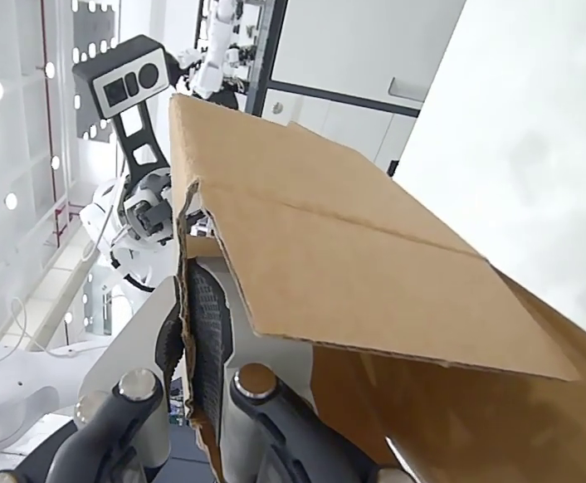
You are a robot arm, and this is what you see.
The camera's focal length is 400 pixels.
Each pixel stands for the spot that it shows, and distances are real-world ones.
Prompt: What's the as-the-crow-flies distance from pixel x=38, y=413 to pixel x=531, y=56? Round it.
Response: approximately 70 cm

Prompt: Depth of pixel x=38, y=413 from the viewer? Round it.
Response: approximately 47 cm

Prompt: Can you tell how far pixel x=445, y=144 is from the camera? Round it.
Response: approximately 55 cm

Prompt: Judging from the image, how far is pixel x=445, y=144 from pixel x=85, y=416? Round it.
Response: approximately 55 cm

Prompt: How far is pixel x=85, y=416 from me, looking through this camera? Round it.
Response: approximately 7 cm

